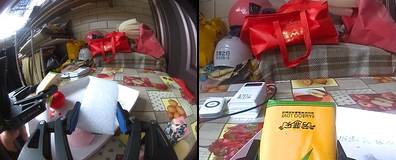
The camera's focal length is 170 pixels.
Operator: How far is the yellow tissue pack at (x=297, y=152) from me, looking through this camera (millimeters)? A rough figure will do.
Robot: 91
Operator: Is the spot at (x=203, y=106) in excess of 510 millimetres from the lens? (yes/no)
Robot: No
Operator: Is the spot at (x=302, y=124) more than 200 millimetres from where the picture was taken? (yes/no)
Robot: No
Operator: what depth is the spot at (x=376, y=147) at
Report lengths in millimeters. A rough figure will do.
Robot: 237
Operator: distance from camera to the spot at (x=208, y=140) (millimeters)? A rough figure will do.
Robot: 262
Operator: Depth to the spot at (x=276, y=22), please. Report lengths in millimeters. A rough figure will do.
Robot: 673
